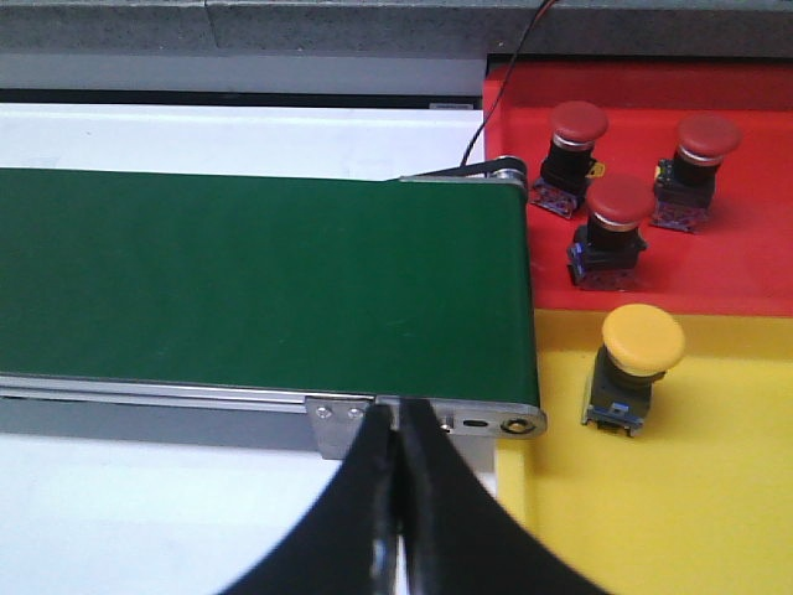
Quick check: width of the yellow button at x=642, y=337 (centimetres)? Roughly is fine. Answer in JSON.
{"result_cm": 4}
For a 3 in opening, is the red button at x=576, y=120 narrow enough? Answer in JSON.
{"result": true}
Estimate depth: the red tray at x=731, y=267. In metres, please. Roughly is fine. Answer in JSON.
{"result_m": 0.41}
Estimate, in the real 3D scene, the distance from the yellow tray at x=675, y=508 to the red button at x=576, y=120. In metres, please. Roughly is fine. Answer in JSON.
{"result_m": 0.24}
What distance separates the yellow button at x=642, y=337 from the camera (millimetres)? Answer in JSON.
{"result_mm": 291}
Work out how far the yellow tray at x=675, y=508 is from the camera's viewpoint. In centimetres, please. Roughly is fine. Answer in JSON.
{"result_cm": 31}
